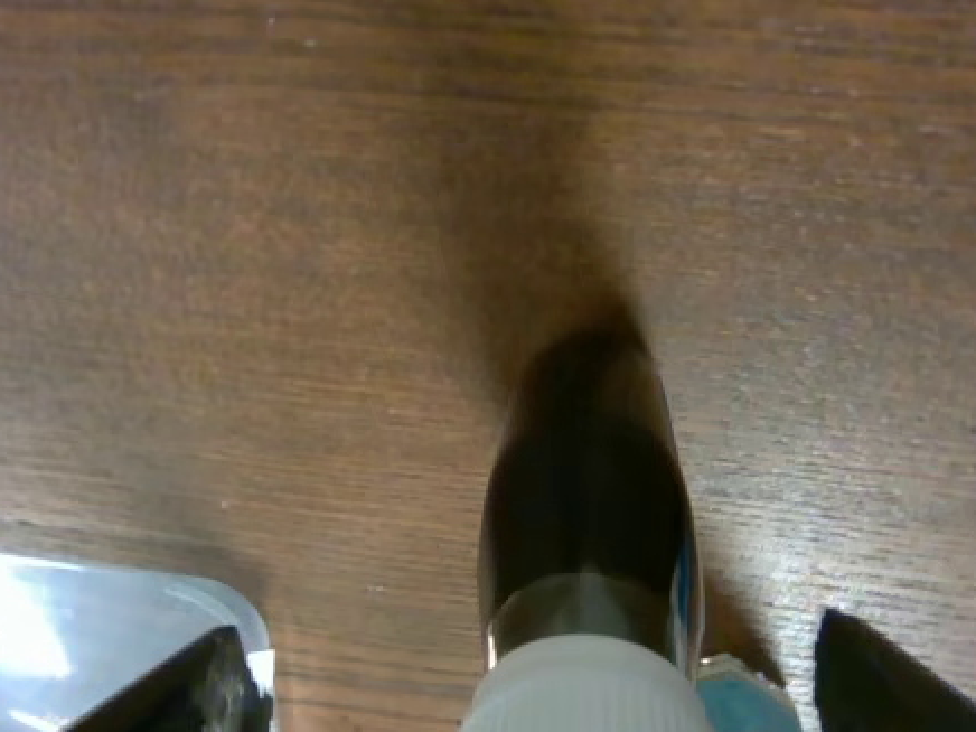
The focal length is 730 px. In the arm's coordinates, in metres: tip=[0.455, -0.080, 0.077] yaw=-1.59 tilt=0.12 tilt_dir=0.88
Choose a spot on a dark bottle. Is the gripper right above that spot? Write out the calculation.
Dark bottle: pixel (589, 571)
Going straight down, the gripper lands at: (537, 421)
Gap right in the picture ≈ 0.011 m
Gap up in the picture ≈ 0.014 m, ignoring height (the point only appears below the landing spot because of the viewpoint)
Picture right, in the arm's axes = (cos(yaw), sin(yaw)) = (cos(-1.59), sin(-1.59)) = (-0.019, -1.000)
Picture up, in the arm's axes = (-sin(yaw), cos(yaw)) = (1.000, -0.019)
Move = gap right * picture right + gap up * picture up = 0.011 * (-0.019, -1.000) + 0.014 * (1.000, -0.019) = (0.014, -0.011) m
Target = tip + move = (0.455, -0.080) + (0.014, -0.011) = (0.469, -0.091) m
Distance to move = sqrt(0.014^2 + (-0.011)^2) = 0.018 m
Lined up (within 0.02 m)? 0.018 < 0.02, so yes
